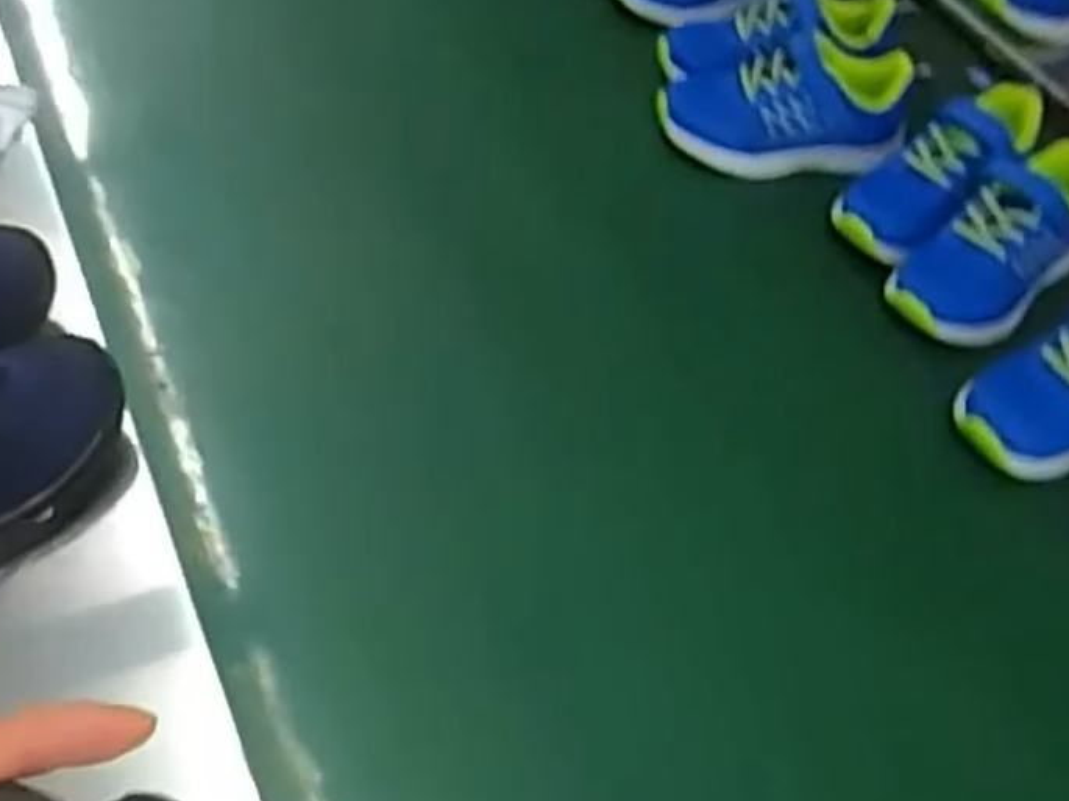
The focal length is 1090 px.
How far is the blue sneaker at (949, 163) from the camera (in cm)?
79.0
